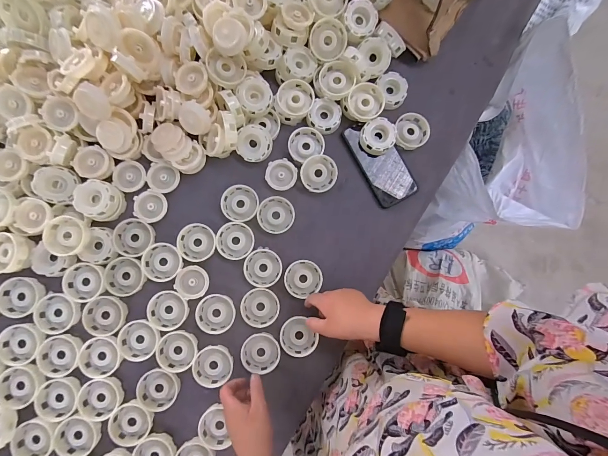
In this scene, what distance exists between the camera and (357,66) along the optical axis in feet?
1.54

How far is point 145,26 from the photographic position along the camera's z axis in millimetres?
416

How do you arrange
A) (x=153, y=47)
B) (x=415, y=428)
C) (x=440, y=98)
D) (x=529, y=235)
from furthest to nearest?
(x=529, y=235)
(x=440, y=98)
(x=153, y=47)
(x=415, y=428)

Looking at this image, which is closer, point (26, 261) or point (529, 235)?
point (26, 261)

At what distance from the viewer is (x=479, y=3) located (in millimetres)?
518

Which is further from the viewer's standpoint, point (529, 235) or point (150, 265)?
point (529, 235)

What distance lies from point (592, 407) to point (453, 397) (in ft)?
0.28

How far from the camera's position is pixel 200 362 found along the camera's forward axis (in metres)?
0.47

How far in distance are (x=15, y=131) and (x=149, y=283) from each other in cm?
30.0

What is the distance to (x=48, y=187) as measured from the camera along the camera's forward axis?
0.46 metres

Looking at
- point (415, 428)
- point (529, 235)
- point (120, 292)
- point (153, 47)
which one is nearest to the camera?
point (415, 428)

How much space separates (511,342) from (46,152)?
648mm

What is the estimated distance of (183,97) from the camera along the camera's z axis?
18.17 inches

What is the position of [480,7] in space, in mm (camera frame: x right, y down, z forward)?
(315, -394, 516)

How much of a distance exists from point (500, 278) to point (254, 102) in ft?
2.90

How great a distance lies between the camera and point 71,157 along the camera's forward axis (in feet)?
1.51

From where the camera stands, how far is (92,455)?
43.9 centimetres

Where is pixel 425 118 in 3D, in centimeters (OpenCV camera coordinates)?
(21.3, -19.3, 50.9)

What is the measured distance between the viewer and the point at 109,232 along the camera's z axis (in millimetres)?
467

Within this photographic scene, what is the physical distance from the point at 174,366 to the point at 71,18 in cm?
56.7

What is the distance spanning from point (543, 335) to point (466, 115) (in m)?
0.41

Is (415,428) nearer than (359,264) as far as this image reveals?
Yes

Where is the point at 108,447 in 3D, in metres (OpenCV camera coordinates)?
(-0.301, 0.339, 0.446)
